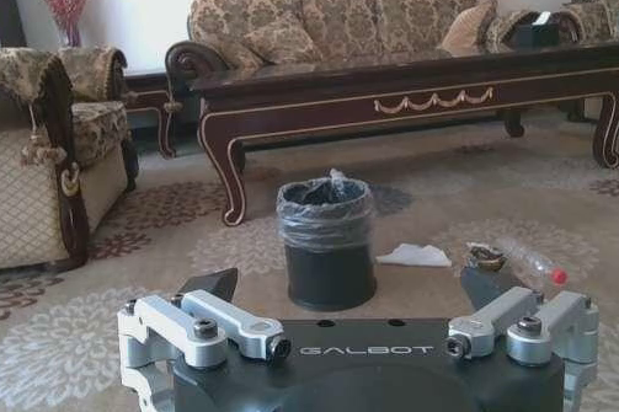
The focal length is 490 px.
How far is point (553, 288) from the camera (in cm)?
109.4
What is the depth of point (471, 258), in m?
1.312
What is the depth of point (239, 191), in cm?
169.7
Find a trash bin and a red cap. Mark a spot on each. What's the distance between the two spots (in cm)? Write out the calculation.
Trash bin: at (325, 214), depth ≈ 107.4 cm
Red cap: at (558, 276), depth ≈ 112.2 cm
Offset in the image plane ≈ 56.0 cm
Depth offset = 112.2 − 107.4 = 4.8 cm
Total distance = √(offset in the image plane² + depth offset²) = √(56.0² + 4.8²) = 56.2 cm
